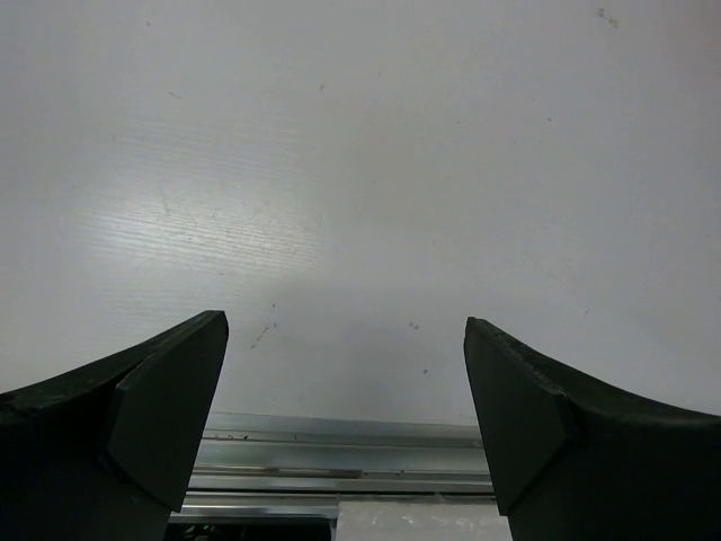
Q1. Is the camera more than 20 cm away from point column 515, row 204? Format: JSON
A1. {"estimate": true}

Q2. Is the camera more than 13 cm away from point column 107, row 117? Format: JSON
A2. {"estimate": true}

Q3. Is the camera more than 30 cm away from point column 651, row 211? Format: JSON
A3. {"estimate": true}

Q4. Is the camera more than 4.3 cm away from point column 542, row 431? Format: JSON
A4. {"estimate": true}

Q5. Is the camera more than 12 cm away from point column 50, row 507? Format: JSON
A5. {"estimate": false}

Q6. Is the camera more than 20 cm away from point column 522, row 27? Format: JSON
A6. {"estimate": true}

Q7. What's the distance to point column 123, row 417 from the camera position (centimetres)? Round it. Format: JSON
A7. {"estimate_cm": 9}

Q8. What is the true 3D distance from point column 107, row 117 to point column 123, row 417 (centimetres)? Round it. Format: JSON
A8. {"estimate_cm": 32}

